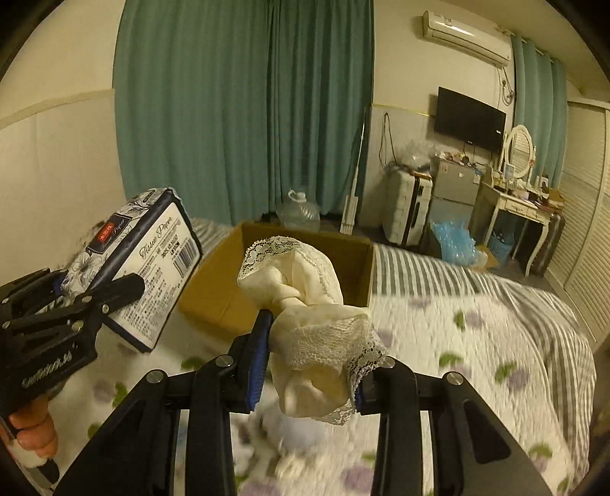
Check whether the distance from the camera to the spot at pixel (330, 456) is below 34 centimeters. Yes
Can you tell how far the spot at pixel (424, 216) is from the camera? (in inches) About 62 inches
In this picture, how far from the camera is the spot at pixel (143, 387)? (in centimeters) About 6 centimeters
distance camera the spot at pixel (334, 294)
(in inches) About 5 inches
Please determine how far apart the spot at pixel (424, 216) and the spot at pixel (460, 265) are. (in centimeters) About 49 centimeters
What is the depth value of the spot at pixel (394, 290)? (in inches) About 16 inches
